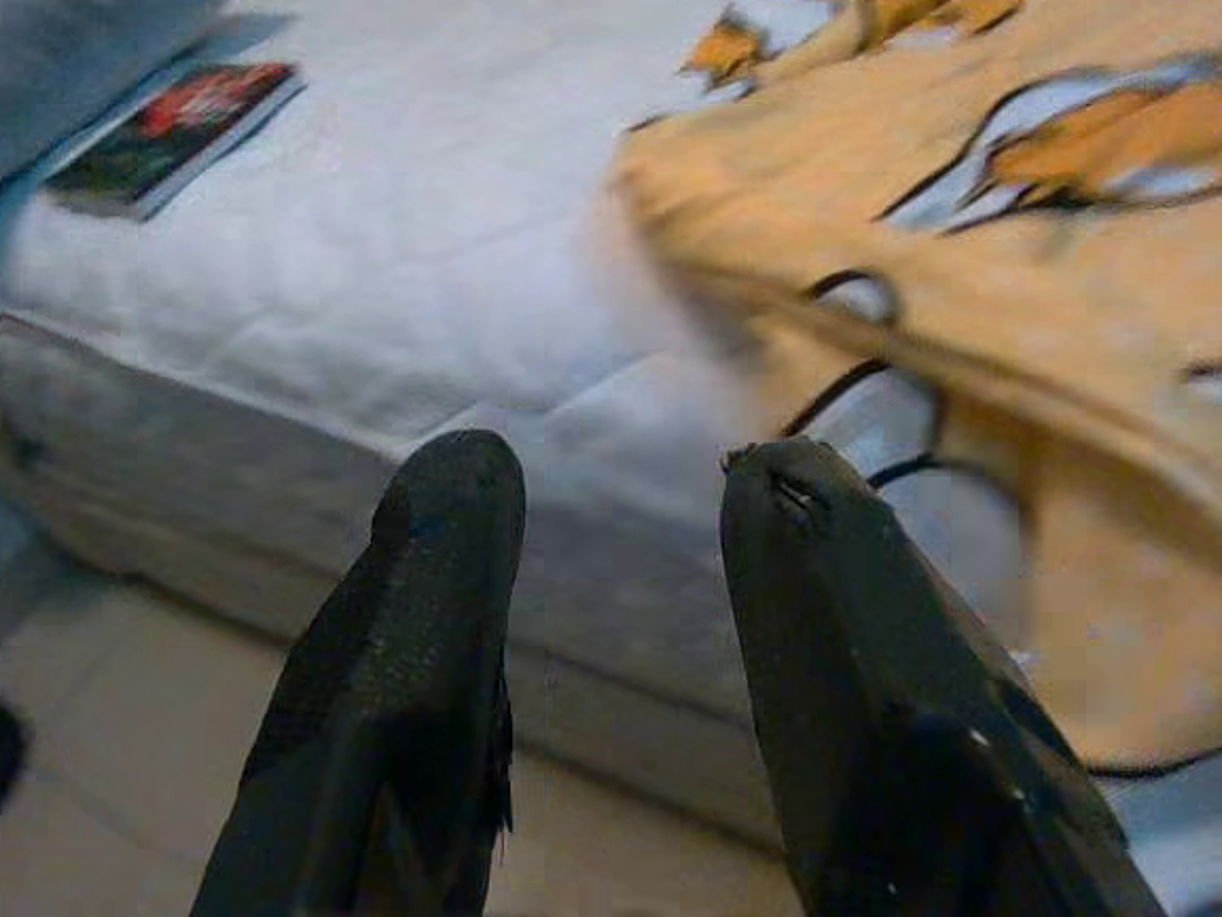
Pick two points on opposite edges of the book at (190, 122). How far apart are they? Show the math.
Physical size ≈ 20.2 cm
Endpoints: (84, 211), (261, 64)
Size in the image = √((261 - 84)² + (211 - 64)²) = 230 px
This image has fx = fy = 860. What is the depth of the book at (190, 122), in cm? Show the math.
Distance from the camera = focal length · physical size / size in the image = 860 · 20.2 / 230 = 75.5 cm
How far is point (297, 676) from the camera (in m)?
0.068
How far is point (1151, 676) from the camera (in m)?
0.295
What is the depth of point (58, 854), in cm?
91.9
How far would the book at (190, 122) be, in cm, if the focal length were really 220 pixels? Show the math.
Distance from the camera = focal length · physical size / size in the image = 220 · 20.2 / 230 = 19.3 cm
